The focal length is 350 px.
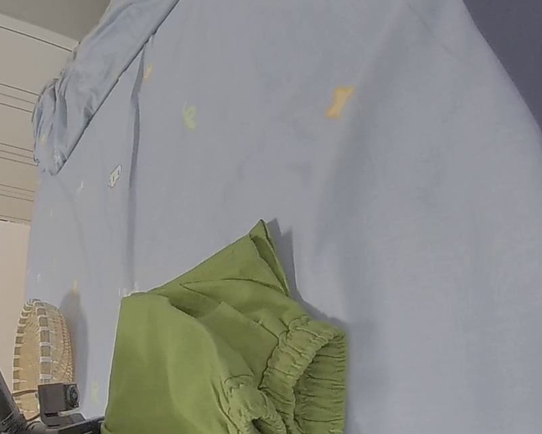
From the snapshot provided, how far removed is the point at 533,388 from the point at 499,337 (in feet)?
0.094

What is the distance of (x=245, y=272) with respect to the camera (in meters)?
0.255

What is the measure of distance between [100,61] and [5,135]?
1.144 m

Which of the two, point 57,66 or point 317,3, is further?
point 57,66

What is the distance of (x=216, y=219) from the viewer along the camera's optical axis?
0.324 m

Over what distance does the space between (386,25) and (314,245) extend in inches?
6.72

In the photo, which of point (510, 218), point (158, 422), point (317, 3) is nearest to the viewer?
point (510, 218)

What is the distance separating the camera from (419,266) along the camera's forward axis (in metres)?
0.183

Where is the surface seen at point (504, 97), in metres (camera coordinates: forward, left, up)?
(0.175, -0.125, 0.072)

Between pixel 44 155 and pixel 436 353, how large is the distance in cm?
119.6

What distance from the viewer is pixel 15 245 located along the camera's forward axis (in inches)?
90.96

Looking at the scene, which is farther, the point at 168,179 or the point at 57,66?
the point at 57,66

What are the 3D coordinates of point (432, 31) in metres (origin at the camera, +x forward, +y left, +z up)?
(0.219, -0.105, 0.127)

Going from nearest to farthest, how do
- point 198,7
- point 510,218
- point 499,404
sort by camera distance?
point 499,404
point 510,218
point 198,7

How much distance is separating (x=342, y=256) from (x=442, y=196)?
2.75 inches

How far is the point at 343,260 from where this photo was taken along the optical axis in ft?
0.713

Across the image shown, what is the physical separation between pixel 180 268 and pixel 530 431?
12.46 inches

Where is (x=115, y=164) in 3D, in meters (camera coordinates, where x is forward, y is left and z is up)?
(0.576, 0.260, 0.098)

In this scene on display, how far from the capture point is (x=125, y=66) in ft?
2.277

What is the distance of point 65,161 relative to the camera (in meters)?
0.924

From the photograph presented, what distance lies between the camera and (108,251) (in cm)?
50.4

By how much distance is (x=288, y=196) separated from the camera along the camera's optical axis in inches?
10.50
